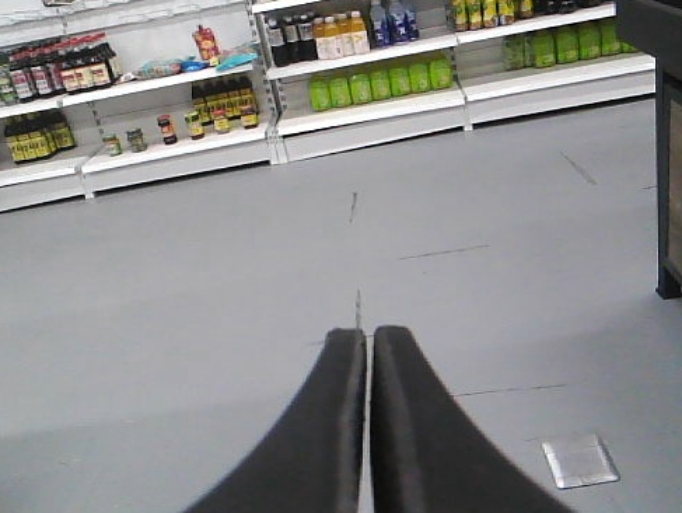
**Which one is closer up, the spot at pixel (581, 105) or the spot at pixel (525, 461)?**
the spot at pixel (525, 461)

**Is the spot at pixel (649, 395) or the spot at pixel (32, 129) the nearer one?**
the spot at pixel (649, 395)

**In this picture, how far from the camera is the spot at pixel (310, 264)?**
2.27 metres

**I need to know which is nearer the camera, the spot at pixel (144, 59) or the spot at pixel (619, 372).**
the spot at pixel (619, 372)

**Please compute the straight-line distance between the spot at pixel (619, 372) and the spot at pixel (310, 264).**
1.05 metres

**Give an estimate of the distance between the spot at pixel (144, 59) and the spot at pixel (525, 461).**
2.88 metres

